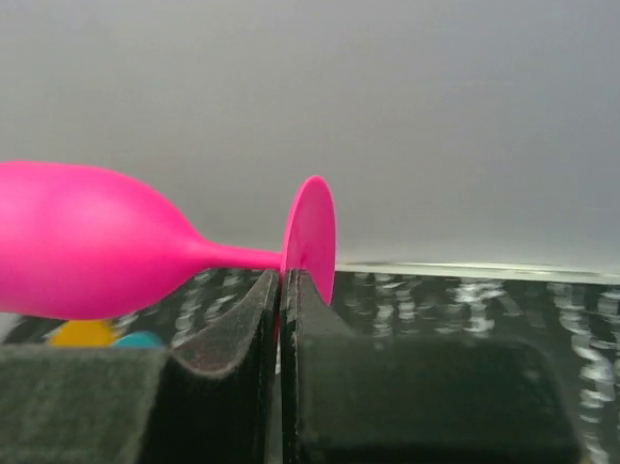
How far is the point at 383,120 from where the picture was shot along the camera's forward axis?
0.539 m

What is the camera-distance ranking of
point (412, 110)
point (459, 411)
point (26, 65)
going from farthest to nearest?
point (26, 65) > point (412, 110) > point (459, 411)

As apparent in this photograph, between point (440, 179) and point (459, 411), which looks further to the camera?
point (440, 179)

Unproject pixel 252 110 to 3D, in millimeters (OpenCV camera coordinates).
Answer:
(-79, -167, 574)

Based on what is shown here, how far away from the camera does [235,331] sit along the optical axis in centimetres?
8.7

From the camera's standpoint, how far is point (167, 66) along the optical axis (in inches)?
21.79

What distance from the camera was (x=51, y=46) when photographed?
56.9 centimetres

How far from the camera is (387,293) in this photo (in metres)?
0.679

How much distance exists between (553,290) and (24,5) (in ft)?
2.716

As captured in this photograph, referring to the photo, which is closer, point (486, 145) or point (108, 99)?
point (486, 145)

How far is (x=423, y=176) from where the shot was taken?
589 millimetres

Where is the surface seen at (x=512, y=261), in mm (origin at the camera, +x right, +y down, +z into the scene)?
(320, 47, 662)

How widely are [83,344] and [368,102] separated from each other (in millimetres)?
495

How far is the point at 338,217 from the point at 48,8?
0.490 m

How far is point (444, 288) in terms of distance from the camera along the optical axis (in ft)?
2.173

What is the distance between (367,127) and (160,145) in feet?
1.089

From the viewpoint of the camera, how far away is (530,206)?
58.3 centimetres

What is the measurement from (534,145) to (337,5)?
289 mm

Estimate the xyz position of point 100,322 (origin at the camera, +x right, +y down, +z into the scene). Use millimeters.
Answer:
(-285, 123, 566)

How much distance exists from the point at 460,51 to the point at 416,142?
5.00 inches

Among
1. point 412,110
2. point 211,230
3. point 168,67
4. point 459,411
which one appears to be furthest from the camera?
point 211,230

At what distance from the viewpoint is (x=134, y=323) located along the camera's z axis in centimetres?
75.4
